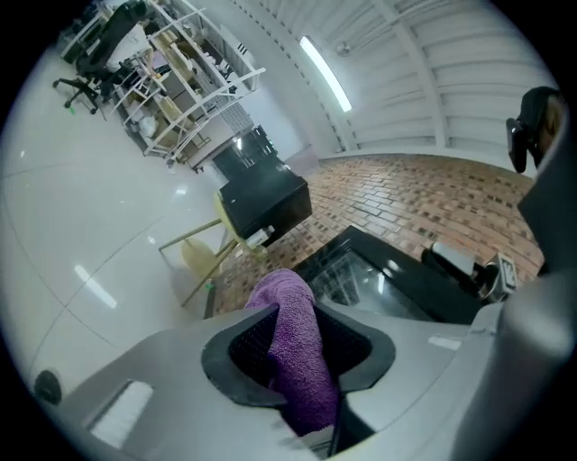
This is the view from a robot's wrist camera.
What is the depth value of the spot at (315, 227), in meters? 1.04 meters
I need to know: is the spot at (303, 118) over 1 meter from the camera? Return a boolean. true
What's the length of the vector from the spot at (303, 118) to the spot at (365, 178), in meters? 2.05 meters
Hey, which is nearer the camera, the spot at (315, 108) or the spot at (242, 185)? the spot at (242, 185)
Calculate the distance from the spot at (213, 140) to the spot at (204, 205). In meters, please. 1.61 meters
closer to camera: the spot at (213, 140) or the spot at (365, 178)? the spot at (365, 178)
In this picture, how far from the camera is the spot at (204, 205), in meters? 2.16 meters
